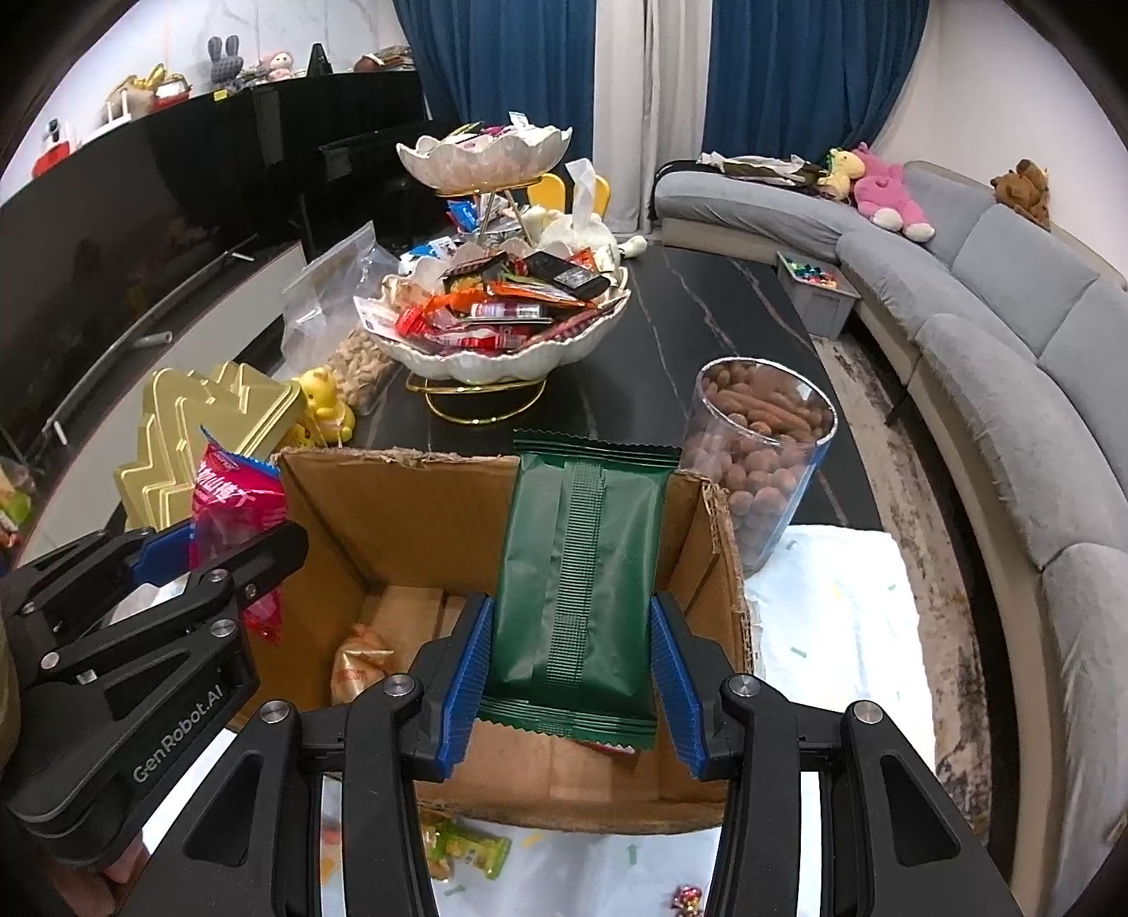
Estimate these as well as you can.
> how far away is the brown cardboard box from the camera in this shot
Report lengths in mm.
About 244 mm
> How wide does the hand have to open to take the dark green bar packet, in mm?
About 42 mm
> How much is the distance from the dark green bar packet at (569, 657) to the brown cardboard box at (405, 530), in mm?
About 167 mm
